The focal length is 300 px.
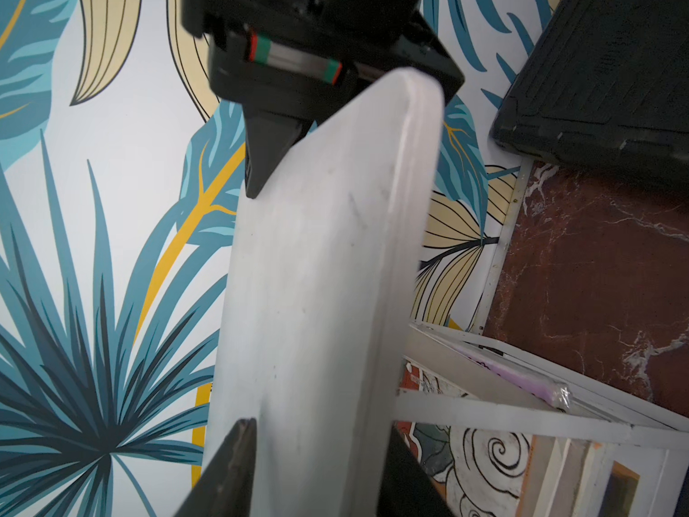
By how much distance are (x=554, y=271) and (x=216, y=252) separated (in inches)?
16.79

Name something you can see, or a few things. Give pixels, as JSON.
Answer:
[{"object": "laptop", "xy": [324, 269]}]

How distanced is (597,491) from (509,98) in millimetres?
429

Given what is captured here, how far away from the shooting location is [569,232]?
42.0 centimetres

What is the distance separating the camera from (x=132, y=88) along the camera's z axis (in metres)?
0.297

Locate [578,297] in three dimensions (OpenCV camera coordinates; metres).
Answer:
(0.273, 0.043, 0.394)

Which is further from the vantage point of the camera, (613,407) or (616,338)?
(616,338)

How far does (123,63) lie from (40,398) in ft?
1.126

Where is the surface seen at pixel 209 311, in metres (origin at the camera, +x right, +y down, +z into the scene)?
(-0.165, 0.060, 0.353)

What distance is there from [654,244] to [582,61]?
0.203 m

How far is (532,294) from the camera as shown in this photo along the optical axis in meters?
0.440

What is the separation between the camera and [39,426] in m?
0.291

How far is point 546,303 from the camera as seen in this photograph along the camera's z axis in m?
0.422

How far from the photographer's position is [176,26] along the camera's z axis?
30.8cm

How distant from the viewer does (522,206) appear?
481 millimetres

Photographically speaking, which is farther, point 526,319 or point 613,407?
point 526,319

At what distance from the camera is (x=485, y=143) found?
1.626ft
